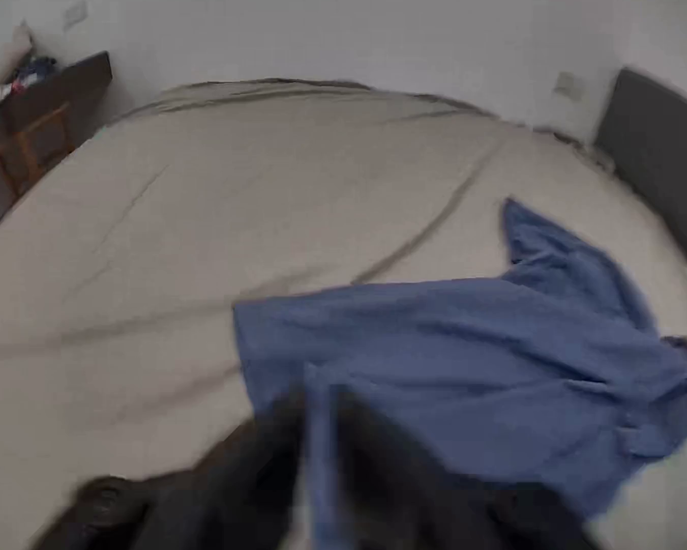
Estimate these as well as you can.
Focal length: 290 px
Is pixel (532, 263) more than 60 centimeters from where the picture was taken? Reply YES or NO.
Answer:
NO.
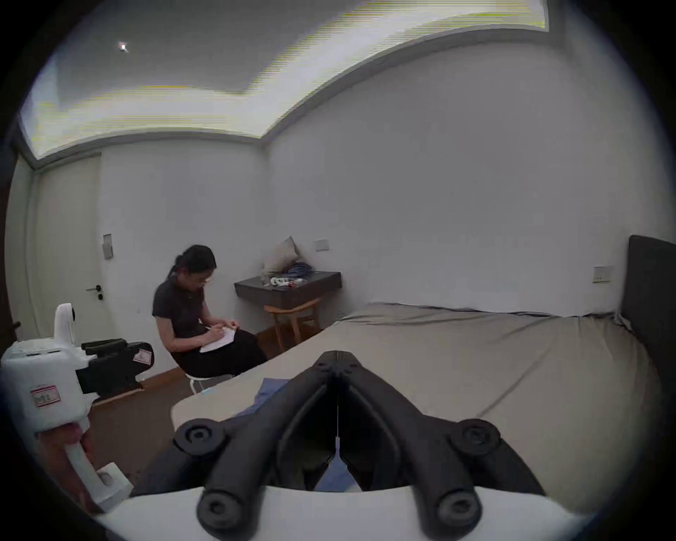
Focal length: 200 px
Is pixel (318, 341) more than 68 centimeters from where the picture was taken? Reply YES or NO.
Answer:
YES.
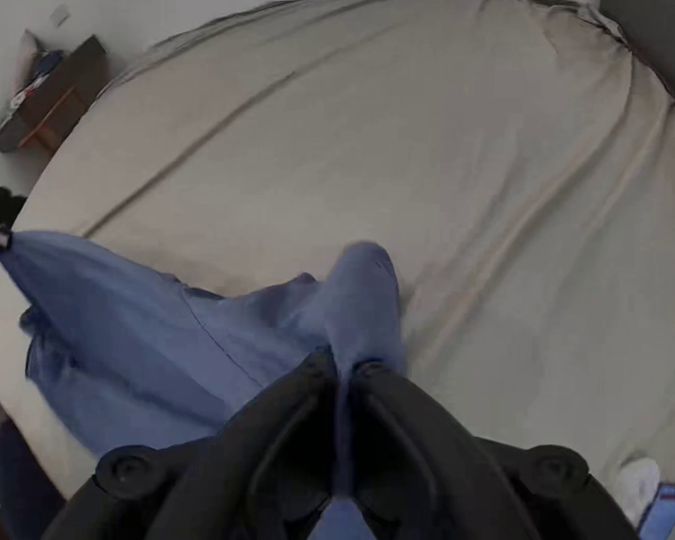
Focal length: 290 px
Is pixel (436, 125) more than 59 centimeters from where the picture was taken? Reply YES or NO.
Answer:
NO.
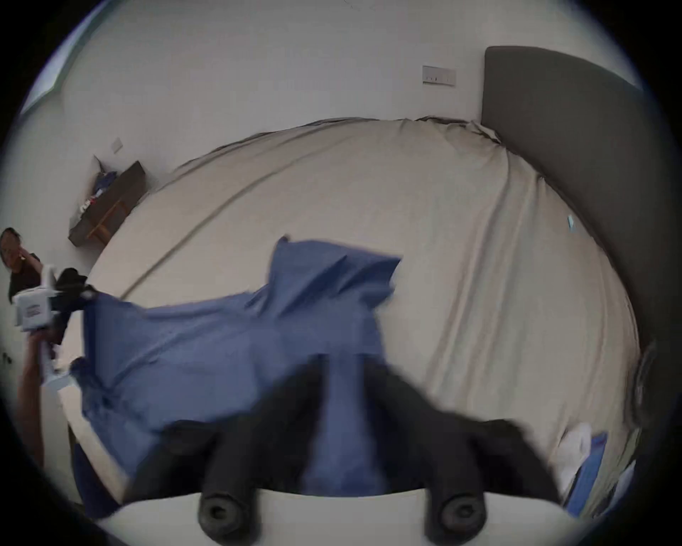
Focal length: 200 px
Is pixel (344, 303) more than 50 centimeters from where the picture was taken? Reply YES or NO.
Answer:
NO.
